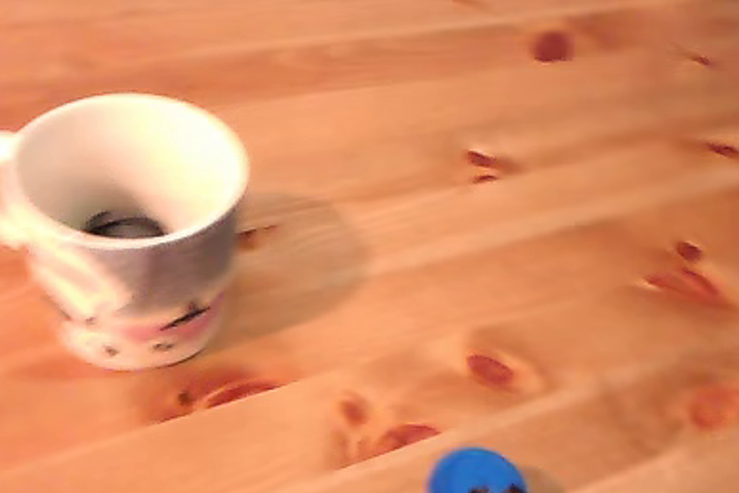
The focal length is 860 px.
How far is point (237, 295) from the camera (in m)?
0.394
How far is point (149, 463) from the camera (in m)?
0.333
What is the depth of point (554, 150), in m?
0.511
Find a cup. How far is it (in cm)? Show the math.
Pixel: (144, 169)
Edge pixels: (53, 109), (215, 329)
Span in the image = √((215 − 53)² + (329 − 109)²) = 273 px
Actual span ≈ 10.4 cm
Distance = focal length × actual span ÷ span in the image = 860 × 10.4 ÷ 273 = 32.8 cm
